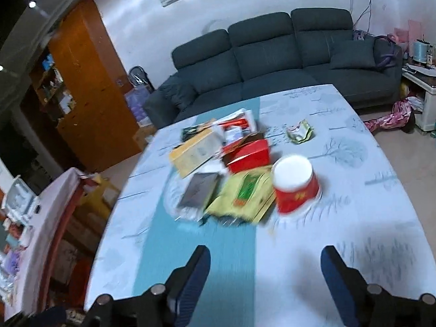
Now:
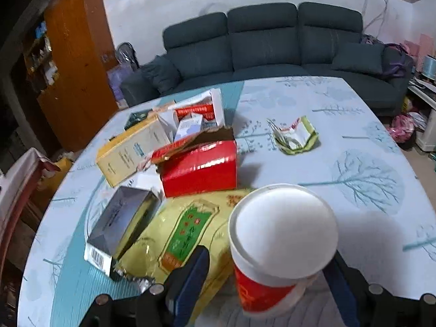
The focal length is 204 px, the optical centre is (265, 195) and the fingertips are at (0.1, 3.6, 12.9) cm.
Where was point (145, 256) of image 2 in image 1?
[224, 203]
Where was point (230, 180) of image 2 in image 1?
[266, 160]
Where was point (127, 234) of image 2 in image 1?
[208, 196]
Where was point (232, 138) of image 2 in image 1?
[263, 138]
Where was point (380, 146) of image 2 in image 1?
[354, 131]
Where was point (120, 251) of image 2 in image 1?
[206, 205]
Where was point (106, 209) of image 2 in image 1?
[189, 186]
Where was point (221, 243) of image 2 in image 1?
[267, 186]
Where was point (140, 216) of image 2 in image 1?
[214, 186]
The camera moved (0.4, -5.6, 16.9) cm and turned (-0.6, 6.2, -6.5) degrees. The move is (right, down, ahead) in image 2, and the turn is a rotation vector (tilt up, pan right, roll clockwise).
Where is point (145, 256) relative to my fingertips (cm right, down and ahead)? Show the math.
Same point in image 1: (224, 203)
Lens distortion: too large to triangulate
Depth by eye ~ 15.7 cm
Right of the camera ~ -11.0 cm
Down from the camera ~ 5.6 cm
From the fingertips = (right, down, depth) - fingertips = (-11.0, 5.6, 15.7) - (0.1, 3.6, 12.9) = (-11.1, 2.0, 2.8) cm
Would the fingertips close on that exact spot? no
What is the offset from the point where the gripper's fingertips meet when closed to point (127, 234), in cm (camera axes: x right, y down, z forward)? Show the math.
Same point in image 1: (208, 196)
Lens distortion: too large to triangulate
Depth by eye ~ 16.8 cm
Right of the camera ~ -13.9 cm
Down from the camera ~ 4.0 cm
From the fingertips = (right, down, depth) - fingertips = (-13.9, 4.0, 16.8) - (0.1, 3.6, 12.9) = (-14.0, 0.4, 3.9) cm
Would the fingertips close on that exact spot? no
